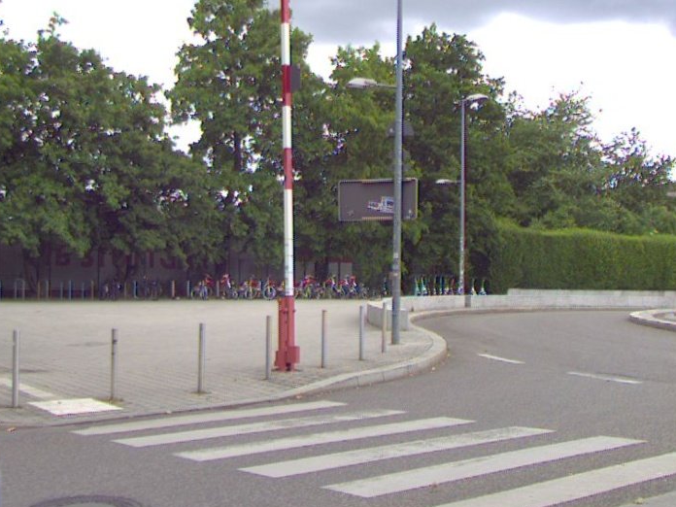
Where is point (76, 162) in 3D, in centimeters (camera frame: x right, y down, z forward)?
(-1090, -363, 3892)

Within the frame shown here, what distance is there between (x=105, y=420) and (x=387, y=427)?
289 cm

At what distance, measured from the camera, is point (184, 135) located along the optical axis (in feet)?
166

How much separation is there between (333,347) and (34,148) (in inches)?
1056

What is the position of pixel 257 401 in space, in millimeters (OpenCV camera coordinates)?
(-987, 1734, 11636)

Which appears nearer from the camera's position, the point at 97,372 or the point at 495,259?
the point at 97,372

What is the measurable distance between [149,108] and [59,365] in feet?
92.7

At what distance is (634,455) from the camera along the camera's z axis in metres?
8.13

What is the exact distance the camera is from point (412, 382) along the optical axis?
13.8m

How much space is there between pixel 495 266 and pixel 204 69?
21041 mm

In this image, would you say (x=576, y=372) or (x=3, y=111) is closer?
(x=576, y=372)

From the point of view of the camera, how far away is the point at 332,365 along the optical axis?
47.1 ft

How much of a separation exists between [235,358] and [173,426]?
5600 millimetres

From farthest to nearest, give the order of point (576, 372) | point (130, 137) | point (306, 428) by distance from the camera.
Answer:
point (130, 137)
point (576, 372)
point (306, 428)

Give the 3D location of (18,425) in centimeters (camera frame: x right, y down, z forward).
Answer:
(-325, 169, 944)

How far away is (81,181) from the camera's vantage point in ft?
122

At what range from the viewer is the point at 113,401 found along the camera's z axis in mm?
11034

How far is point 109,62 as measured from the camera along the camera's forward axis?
1487 inches

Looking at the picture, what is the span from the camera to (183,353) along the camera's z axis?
15.9m

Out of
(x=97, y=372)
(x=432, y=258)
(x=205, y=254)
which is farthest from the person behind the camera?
(x=432, y=258)

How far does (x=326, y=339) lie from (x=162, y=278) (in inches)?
1172

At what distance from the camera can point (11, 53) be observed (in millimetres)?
38962

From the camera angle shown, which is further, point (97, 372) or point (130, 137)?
point (130, 137)
